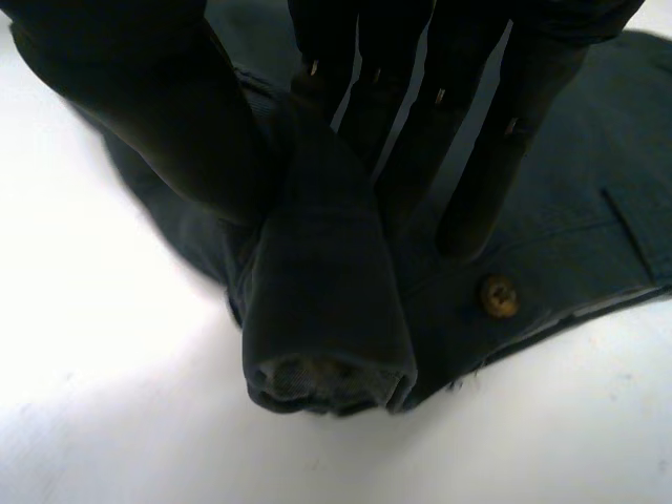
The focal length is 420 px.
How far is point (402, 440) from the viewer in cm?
19.8

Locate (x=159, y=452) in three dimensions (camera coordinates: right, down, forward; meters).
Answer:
(-0.080, 0.094, 0.189)

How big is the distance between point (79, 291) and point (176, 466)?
103mm

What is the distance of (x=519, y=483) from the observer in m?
0.195

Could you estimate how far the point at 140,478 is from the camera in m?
0.184

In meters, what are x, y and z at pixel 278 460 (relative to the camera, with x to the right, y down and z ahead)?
(-0.025, 0.098, 0.190)

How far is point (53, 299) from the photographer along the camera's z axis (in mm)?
213

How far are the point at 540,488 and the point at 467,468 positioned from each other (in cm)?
3.5

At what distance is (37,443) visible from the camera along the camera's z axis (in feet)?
0.616

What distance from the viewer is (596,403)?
0.690ft

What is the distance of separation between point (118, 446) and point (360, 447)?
0.112 m

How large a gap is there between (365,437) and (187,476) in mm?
83

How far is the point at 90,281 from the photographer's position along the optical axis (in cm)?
21.7

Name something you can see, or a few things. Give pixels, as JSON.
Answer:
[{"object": "brass-coloured button", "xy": [497, 295]}]

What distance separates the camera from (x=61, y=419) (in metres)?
0.192
